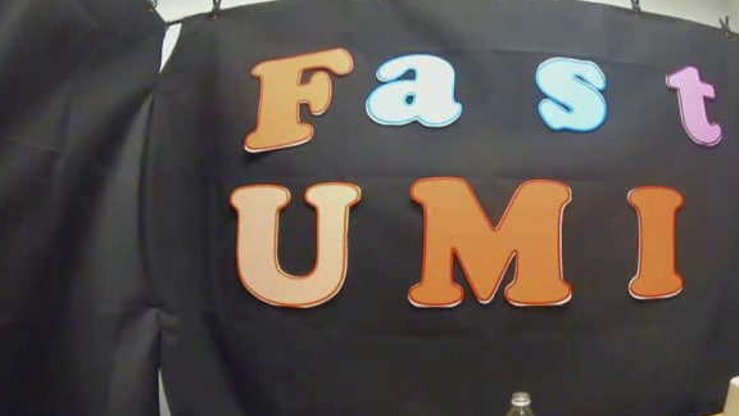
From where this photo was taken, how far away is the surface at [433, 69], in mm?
956 mm.
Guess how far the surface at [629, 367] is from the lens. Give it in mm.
765 mm.
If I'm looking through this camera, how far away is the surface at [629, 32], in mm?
876 mm.
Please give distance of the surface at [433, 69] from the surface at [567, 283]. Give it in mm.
665 mm.
